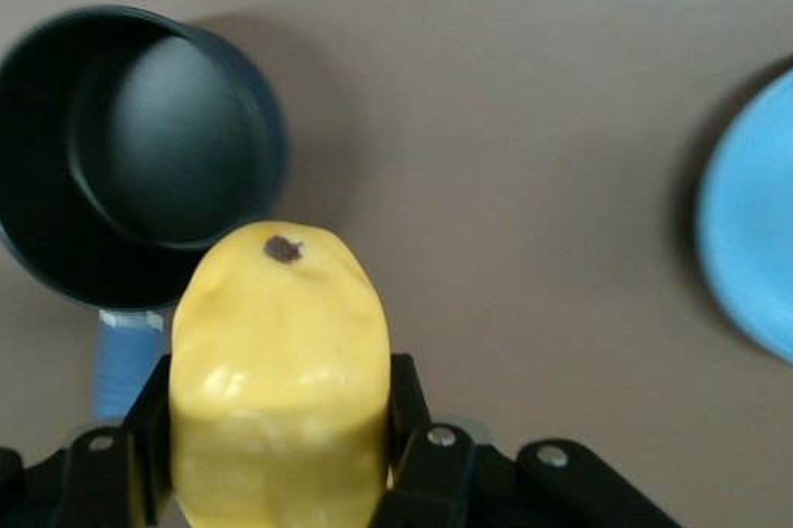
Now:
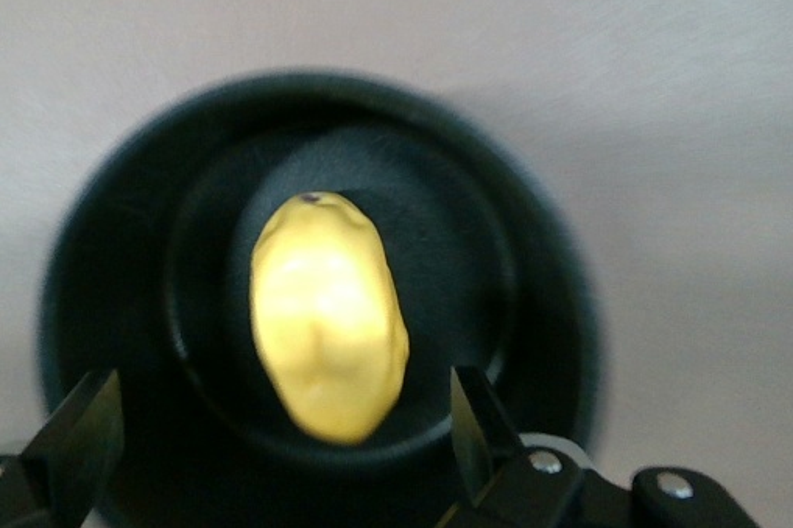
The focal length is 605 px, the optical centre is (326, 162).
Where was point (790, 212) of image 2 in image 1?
[449, 81]
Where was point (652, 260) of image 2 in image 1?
[366, 115]
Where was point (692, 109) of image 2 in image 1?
[388, 16]
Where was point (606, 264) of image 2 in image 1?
[338, 118]
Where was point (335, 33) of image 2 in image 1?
out of view
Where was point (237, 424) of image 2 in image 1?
[119, 228]
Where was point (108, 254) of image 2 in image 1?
[16, 117]
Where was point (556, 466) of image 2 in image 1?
on the gripper
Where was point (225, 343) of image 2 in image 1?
[109, 179]
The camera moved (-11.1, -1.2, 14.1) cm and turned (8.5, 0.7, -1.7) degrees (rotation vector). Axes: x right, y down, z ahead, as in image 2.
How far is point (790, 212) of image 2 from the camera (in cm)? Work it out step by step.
In image 1: (449, 81)
Lens distortion: small
Without the rotation = (449, 81) rotated by (-8.5, -0.7, 1.7) degrees = (441, 175)
Shift in x = 441 - 790 = -349 px
Pixels from centre = 441 - 326 = 115 px
Depth = (focal length × move right - pixels from centre × move ahead) / shift = (605 × (-11.1) - 115 × 14.1) / (-349) = (-6715.5 - 1621.5) / (-349) = -8337 / (-349) = 23.9 cm
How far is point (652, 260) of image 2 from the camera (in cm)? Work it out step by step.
In image 1: (366, 115)
Lens distortion: small
Without the rotation = (366, 115) rotated by (-8.5, -0.7, 1.7) degrees = (359, 206)
Shift in x = 359 - 652 = -293 px
Pixels from centre = 359 - 326 = 33 px
Depth = (focal length × move right - pixels from centre × move ahead) / shift = (605 × (-11.1) - 33 × 14.1) / (-293) = (-6715.5 - 465.3) / (-293) = -7180.8 / (-293) = 24.5 cm
